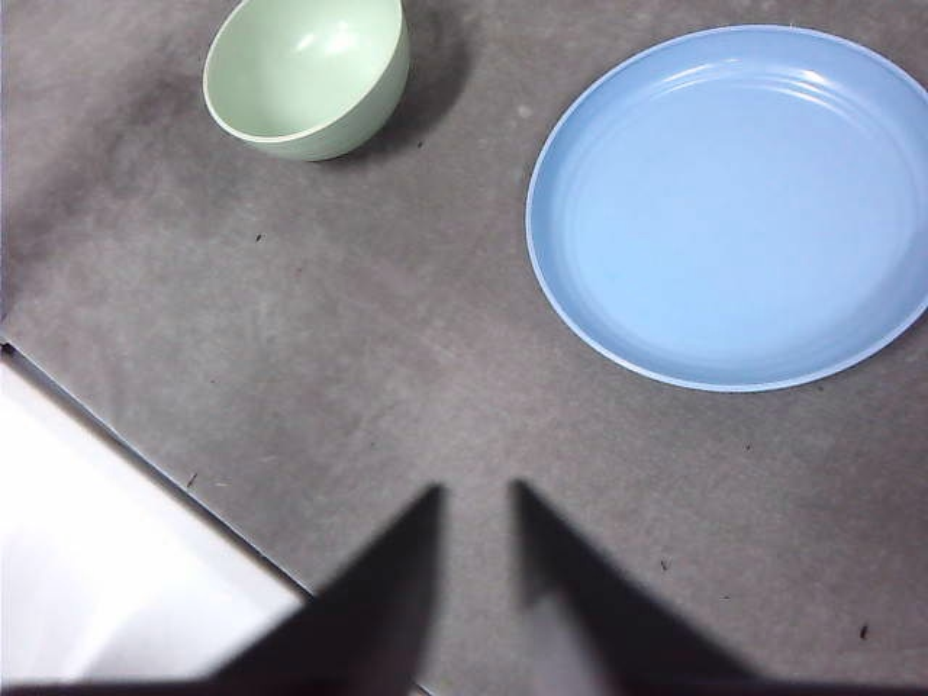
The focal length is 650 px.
Is the blue plate at pixel (x=732, y=203) beyond where the jaws end up after a 600 mm advance along their pointing direction?
A. Yes
B. No

B.

How far forward along the tool axis does the green bowl at pixel (x=308, y=73) sit relative to the gripper's fingertips?
A. 265 mm
B. 382 mm

B.

How far is the green bowl at pixel (x=308, y=73) laterally from where the fingertips are?
A. 115 mm left
B. 115 mm right

A.

From the hand camera, give the blue plate at pixel (x=732, y=203)'s vertical offset from the gripper centerline.

17 mm up.

left or right of the gripper, the blue plate at pixel (x=732, y=203)?
A. right
B. left

A.

